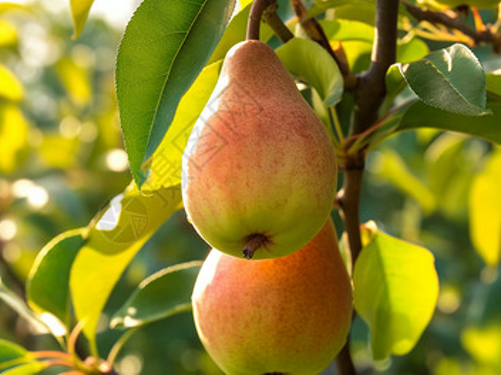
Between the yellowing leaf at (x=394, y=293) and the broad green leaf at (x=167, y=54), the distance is 19 cm.
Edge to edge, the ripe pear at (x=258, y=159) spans 6 cm.
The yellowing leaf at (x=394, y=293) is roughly 4 cm across.
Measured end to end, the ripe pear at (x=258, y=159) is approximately 9 cm.
